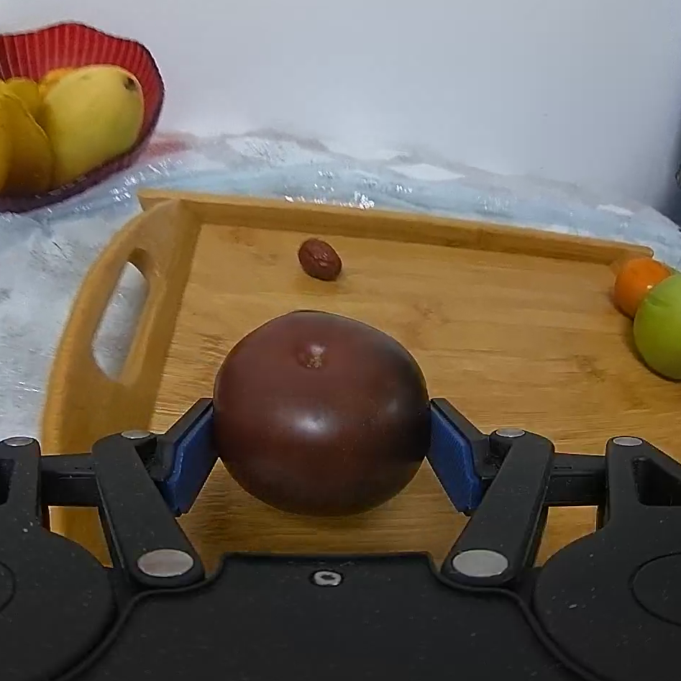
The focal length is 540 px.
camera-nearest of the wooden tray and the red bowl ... The wooden tray.
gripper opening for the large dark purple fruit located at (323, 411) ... 5.6 centimetres.
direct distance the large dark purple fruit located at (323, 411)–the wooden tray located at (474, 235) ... 25.7 centimetres.
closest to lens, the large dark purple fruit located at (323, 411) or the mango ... The large dark purple fruit.
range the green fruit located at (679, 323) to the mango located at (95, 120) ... 38.8 centimetres.
